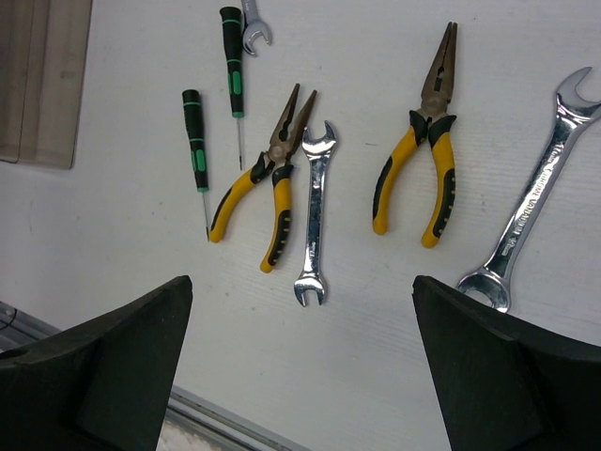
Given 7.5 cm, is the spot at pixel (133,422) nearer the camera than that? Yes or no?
No
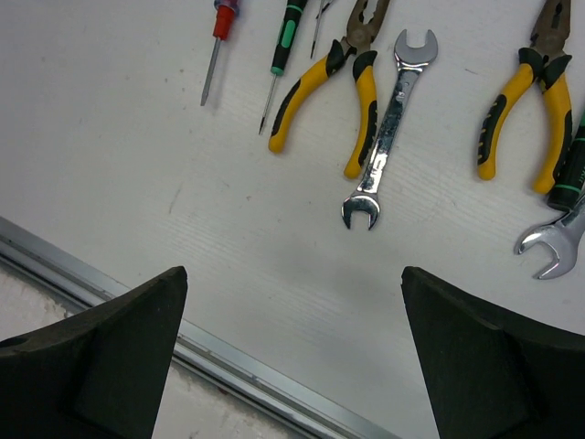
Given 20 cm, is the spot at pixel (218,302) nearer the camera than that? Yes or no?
No
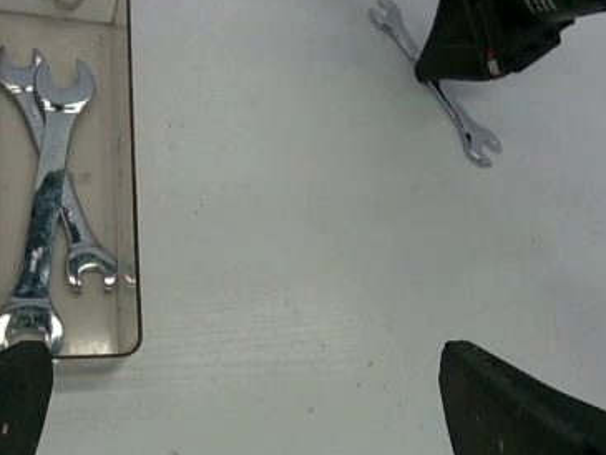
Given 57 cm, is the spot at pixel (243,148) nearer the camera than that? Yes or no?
Yes
